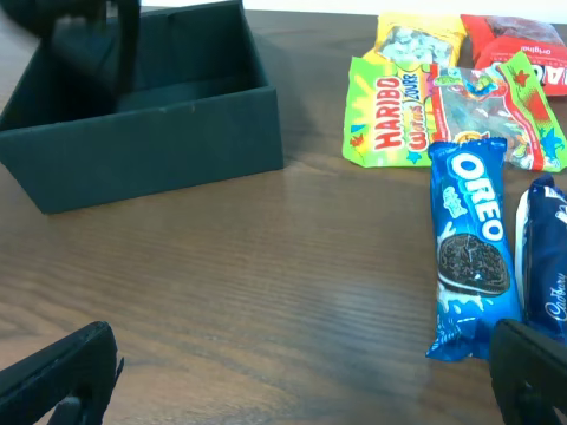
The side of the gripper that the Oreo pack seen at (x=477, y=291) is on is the right.
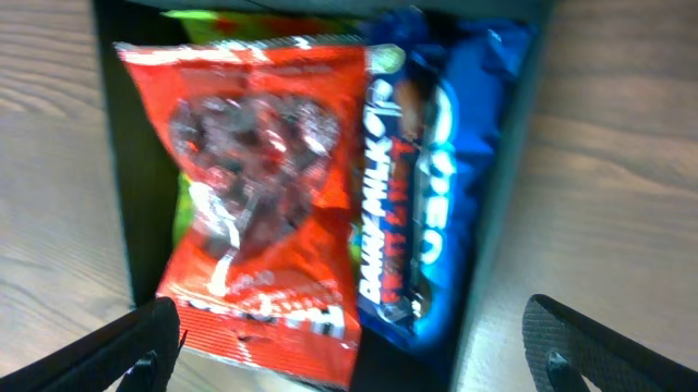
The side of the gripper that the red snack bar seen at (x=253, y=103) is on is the left.
